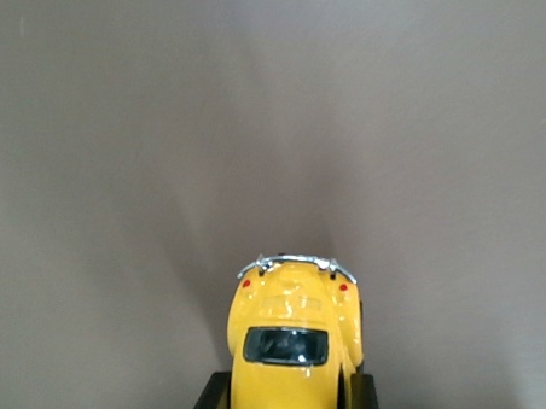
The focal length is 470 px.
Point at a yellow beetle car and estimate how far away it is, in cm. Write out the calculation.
Position in the image: (294, 316)
Opposite edges: (231, 386), (349, 386)
Apparent size = 349 - 231 = 118 px
Physical size ≈ 3.7 cm
Distance = focal length × physical size / apparent size = 470 × 3.7 / 118 = 14.7 cm
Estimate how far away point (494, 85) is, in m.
0.172
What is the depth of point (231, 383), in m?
0.152
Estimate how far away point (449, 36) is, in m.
0.169
